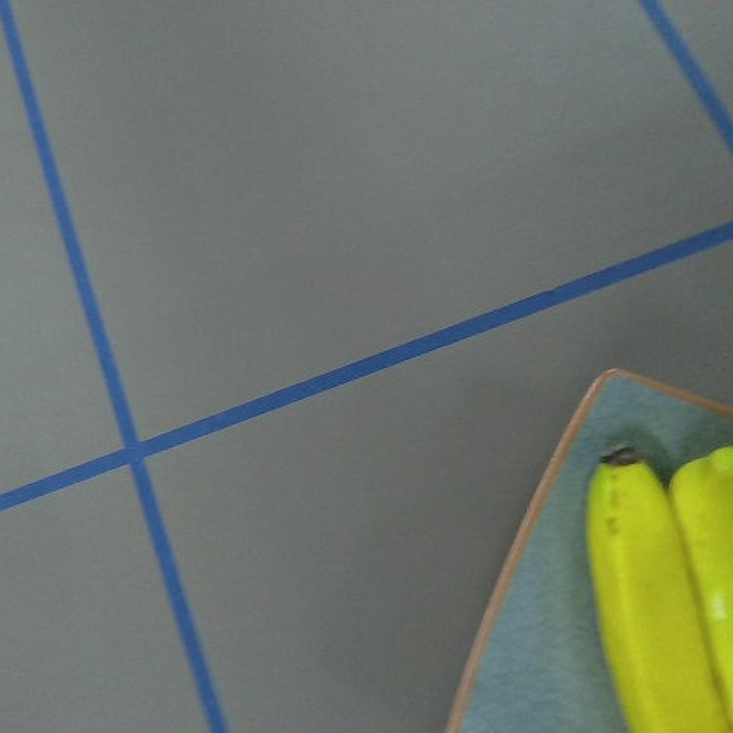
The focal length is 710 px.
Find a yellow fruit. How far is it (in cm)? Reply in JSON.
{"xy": [651, 629], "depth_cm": 31.1}
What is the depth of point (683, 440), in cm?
34.3
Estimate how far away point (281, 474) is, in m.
0.421
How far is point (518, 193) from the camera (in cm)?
43.3
